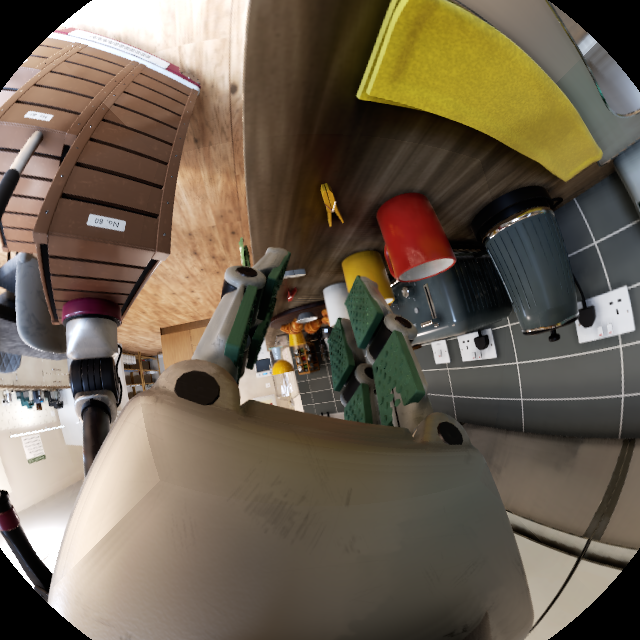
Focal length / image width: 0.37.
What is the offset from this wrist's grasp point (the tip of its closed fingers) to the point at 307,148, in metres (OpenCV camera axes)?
(-0.005, -0.139, 0.031)

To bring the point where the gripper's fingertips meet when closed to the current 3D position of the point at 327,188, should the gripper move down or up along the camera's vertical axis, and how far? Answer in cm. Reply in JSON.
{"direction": "up", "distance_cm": 12.6}

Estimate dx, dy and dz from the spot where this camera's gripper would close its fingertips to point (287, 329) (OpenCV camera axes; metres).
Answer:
(-0.106, 0.036, 0.679)

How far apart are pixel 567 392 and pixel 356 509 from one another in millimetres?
660

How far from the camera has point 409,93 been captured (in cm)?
10.1

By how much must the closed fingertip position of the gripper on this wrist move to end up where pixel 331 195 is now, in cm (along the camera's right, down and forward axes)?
(1.7, -12.3, 8.9)

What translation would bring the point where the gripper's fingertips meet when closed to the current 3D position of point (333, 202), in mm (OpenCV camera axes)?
(20, -122, 101)

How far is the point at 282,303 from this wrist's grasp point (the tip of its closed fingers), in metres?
0.501

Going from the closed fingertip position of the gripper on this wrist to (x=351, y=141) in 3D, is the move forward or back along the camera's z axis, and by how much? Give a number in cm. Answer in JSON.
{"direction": "forward", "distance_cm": 3.0}

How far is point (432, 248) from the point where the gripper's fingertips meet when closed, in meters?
0.175

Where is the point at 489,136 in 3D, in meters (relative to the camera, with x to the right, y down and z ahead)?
(0.172, -0.186, 0.144)

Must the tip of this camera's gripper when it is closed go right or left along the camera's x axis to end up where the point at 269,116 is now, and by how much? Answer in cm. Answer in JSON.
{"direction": "left", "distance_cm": 3.0}

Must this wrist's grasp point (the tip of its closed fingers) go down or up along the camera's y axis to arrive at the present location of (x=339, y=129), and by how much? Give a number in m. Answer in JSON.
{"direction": "up", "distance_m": 0.147}

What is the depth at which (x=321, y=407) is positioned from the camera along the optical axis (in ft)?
6.245

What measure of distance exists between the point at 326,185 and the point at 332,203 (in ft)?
0.084

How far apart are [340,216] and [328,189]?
0.181 feet

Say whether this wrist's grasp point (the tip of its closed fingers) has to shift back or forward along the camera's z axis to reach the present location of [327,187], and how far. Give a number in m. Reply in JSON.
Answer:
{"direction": "forward", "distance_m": 0.080}

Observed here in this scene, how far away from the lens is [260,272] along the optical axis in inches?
3.45

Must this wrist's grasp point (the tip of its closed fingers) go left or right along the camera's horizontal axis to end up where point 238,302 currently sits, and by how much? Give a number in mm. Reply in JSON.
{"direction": "left", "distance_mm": 18}

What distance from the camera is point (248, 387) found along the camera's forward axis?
426.0cm
